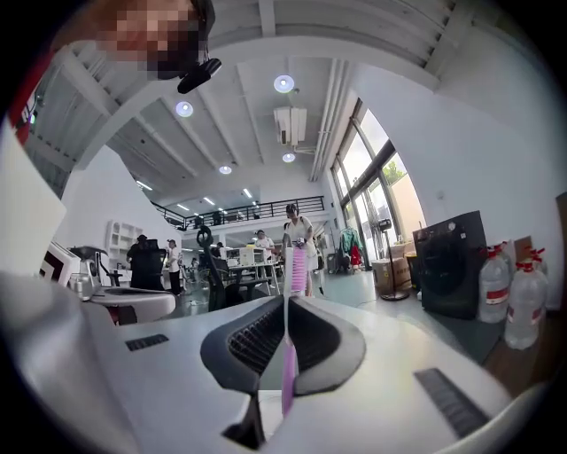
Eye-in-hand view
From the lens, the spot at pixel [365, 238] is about 4.02 m away.
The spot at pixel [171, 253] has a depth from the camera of 3.55 m.
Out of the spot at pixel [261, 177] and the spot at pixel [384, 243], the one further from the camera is the spot at pixel [261, 177].
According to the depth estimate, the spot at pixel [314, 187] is 7.02 m from the camera.
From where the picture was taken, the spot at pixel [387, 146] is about 2.28 m away.
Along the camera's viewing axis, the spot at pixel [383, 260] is 2.18 m out.
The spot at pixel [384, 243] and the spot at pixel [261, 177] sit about 6.61 m from each other.
